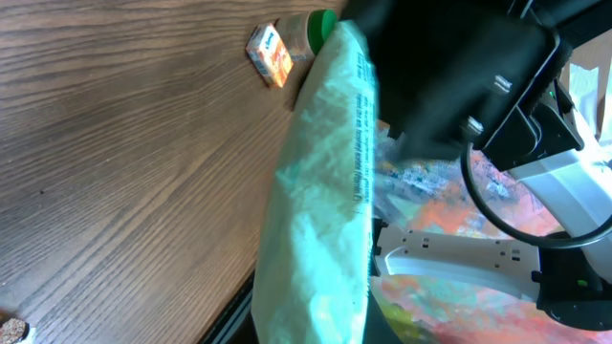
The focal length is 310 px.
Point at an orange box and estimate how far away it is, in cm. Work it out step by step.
Pixel: (266, 49)
Opposite edges: (255, 31), (285, 80)
Span in pixels = √((285 − 255)² + (80 − 31)²) = 57 px
True span ≈ 7.7 cm
Distance = focal length × true span ÷ span in pixels = 310 × 7.7 ÷ 57 = 41.9 cm
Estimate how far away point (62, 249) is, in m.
0.247
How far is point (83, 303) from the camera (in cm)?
26.3
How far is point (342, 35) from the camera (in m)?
0.111
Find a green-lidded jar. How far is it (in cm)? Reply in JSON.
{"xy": [304, 29], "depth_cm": 44.4}
